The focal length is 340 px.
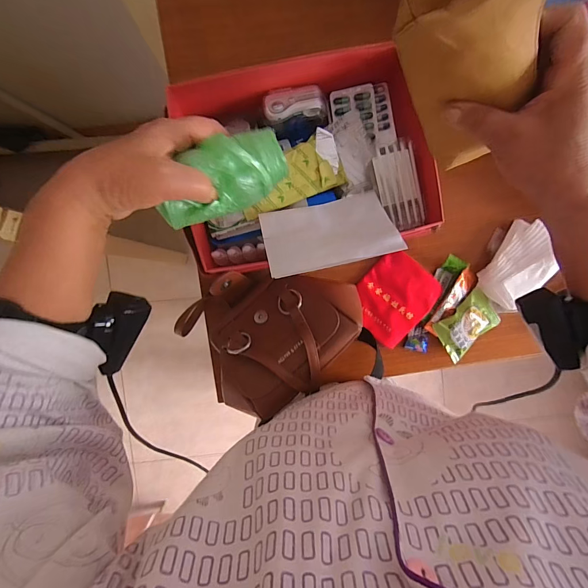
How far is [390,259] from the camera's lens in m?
0.483

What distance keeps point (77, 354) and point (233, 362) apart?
0.602 feet

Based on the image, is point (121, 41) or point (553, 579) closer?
point (553, 579)

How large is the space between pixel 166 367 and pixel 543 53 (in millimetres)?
1276

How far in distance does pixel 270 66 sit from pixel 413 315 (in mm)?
366

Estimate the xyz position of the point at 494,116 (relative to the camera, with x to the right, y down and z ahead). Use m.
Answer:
(0.152, -0.134, 0.258)

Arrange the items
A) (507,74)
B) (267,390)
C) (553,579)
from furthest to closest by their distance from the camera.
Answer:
1. (267,390)
2. (507,74)
3. (553,579)

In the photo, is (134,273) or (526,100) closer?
(526,100)

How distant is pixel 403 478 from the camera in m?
0.217

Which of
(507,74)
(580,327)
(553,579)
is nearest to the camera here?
(553,579)

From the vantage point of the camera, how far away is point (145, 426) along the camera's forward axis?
4.000ft

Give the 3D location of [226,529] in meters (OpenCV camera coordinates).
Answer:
(-0.040, 0.141, 0.203)

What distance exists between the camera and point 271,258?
1.211 feet

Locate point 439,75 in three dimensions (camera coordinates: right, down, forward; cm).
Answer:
(10.1, -15.1, 23.6)

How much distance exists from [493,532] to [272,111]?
0.439 m

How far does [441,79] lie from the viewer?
23.9 centimetres

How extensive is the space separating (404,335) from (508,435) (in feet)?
0.807

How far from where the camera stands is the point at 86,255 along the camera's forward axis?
10.12 inches

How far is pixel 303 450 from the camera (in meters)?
0.241

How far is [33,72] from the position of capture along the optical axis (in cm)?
98.6

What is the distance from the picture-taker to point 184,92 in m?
0.388

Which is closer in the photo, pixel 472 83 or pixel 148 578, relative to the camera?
pixel 148 578

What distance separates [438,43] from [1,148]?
1426 mm
